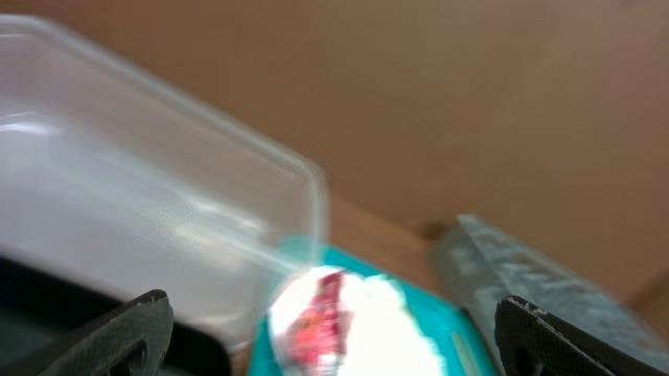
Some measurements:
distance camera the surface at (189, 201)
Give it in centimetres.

Looks like 38.8 centimetres.

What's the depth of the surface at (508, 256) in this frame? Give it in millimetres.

684 millimetres, roughly.

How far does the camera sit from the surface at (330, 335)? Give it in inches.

That's 12.1 inches.

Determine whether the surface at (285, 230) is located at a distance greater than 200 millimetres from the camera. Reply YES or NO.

YES

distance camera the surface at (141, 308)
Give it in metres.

About 0.081 metres.

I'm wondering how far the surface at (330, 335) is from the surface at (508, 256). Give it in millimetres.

Estimated: 516 millimetres.

